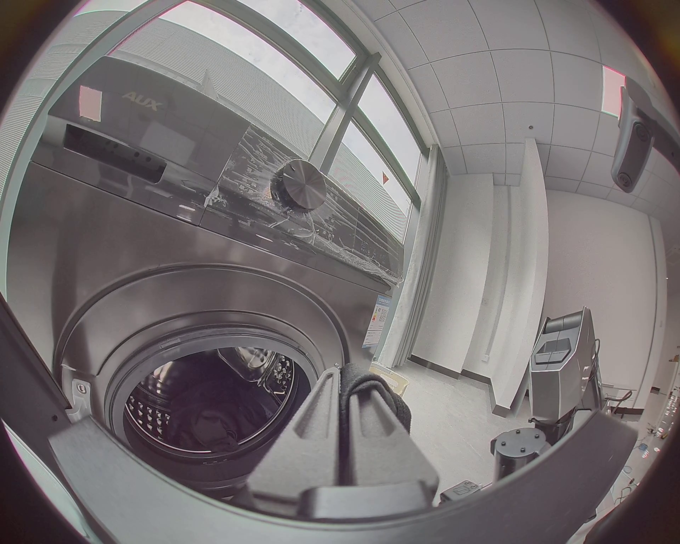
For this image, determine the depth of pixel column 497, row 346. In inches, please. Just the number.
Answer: 73.4
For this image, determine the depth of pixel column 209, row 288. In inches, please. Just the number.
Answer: 6.0
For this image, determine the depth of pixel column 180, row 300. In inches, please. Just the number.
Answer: 5.3
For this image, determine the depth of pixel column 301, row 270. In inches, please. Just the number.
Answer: 8.5
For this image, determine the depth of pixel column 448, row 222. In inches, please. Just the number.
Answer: 93.0
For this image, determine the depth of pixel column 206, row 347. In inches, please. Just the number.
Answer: 5.9
